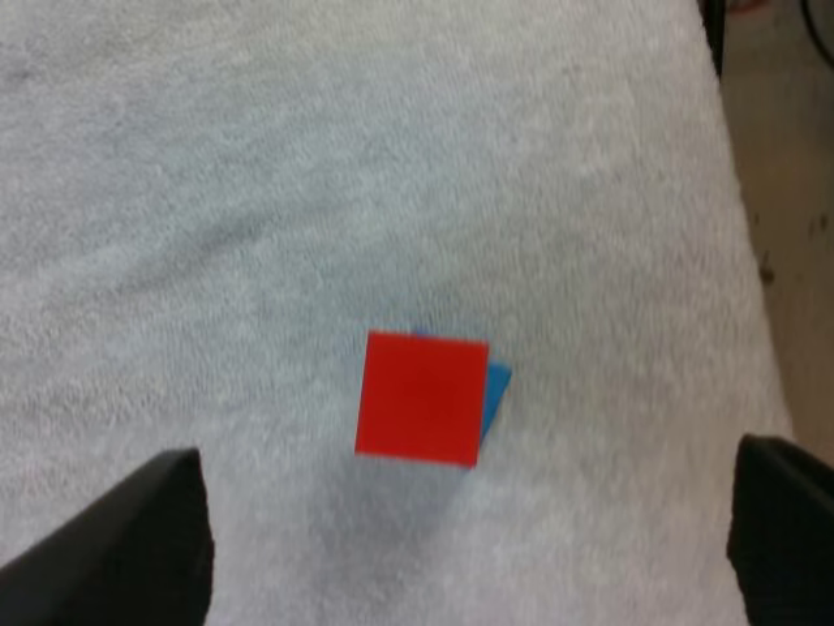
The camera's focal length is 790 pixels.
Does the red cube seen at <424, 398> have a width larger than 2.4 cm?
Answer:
yes
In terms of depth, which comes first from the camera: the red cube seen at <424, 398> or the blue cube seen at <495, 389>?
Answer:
red cube
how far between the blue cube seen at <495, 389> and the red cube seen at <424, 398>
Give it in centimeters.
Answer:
6.7
